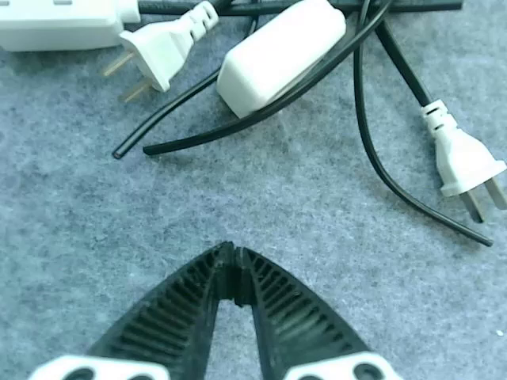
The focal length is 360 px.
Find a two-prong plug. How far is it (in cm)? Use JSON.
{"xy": [467, 165], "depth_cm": 14.9}
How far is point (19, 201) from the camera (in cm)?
14.1
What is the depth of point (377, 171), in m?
0.150
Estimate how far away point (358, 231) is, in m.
0.151
